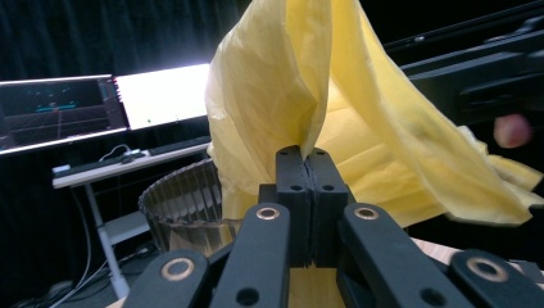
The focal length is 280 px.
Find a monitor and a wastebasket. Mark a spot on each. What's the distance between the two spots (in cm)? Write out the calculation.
Monitor: at (57, 111), depth ~ 146.9 cm
Wastebasket: at (180, 200), depth ~ 24.2 cm
Gap in the image plane ~ 109.9 cm
Depth gap = 146.9 - 24.2 = 122.7 cm
Total distance = sqrt(gap in the image plane**2 + depth gap**2) = sqrt(109.9**2 + 122.7**2) = 164.7 cm
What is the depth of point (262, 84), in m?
0.125
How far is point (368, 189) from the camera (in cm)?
16.0
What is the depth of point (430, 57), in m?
1.040
